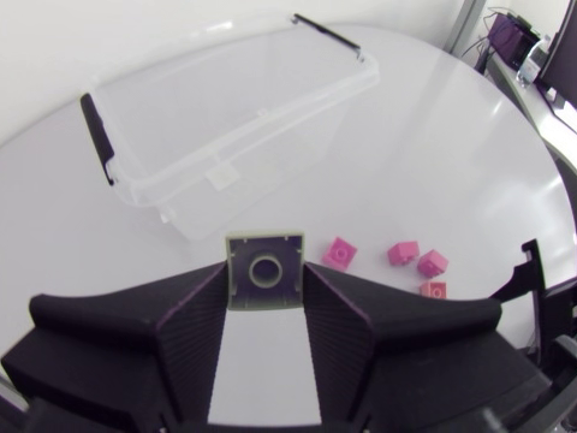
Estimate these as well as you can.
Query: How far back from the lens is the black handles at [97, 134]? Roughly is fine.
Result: 167 mm
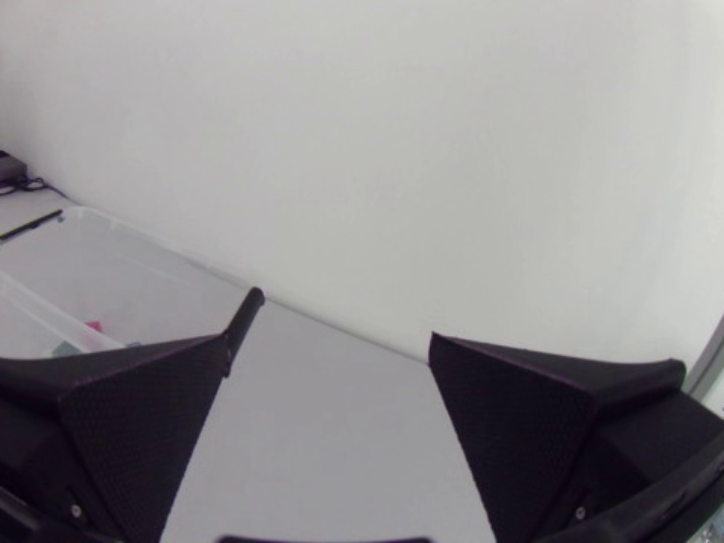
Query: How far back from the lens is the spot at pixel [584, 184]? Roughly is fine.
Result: 501 mm
